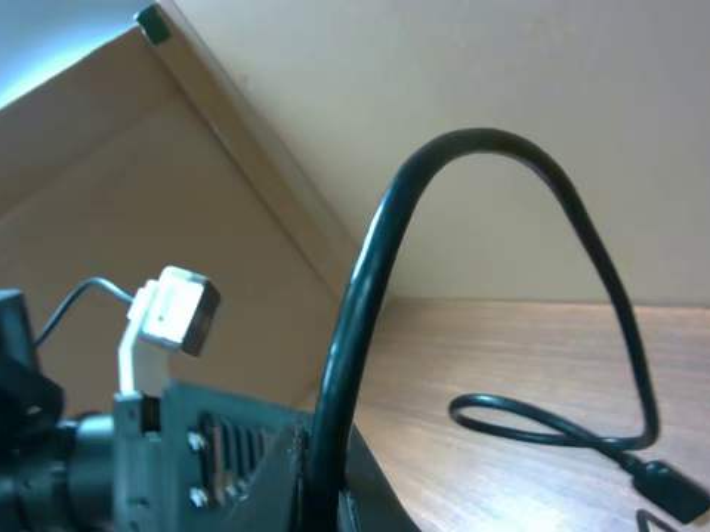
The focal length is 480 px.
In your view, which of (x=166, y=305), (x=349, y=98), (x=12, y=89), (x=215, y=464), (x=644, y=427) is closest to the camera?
(x=215, y=464)

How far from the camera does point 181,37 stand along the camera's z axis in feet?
2.915

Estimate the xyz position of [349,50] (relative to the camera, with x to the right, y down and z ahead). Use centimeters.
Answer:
(-0.8, -30.5, 67.8)

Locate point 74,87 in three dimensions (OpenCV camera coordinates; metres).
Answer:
(-0.492, -0.313, 0.803)

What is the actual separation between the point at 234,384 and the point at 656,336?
68.1 cm

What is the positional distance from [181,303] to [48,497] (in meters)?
0.107

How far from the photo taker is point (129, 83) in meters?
0.847

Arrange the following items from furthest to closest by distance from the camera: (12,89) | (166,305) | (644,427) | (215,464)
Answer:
(12,89) > (644,427) > (166,305) > (215,464)

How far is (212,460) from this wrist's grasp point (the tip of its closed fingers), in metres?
0.116

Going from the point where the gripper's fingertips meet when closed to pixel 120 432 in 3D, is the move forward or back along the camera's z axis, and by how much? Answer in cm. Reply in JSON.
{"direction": "forward", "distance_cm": 10.8}

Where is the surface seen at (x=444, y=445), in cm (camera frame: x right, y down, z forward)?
(11.7, 23.7, 64.0)

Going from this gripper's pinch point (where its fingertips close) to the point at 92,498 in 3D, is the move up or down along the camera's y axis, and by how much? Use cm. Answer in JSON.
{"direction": "down", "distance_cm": 7.3}

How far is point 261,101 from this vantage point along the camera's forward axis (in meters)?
0.910

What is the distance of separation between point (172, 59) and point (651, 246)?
0.836m

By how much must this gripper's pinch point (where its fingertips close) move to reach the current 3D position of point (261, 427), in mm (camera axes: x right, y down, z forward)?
(-32, 33, 103)

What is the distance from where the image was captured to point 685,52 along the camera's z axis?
0.430 metres

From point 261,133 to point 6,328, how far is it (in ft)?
2.567

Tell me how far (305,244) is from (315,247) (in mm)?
24

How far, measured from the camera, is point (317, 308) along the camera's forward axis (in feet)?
3.263

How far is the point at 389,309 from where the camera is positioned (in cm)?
105.9

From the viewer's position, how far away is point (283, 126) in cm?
91.7

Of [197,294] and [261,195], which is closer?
[197,294]

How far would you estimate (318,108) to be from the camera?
81.0cm

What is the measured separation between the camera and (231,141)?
0.924 m

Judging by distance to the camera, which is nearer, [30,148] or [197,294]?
[197,294]

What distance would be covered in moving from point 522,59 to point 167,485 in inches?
20.83

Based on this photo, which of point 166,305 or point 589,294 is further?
point 589,294
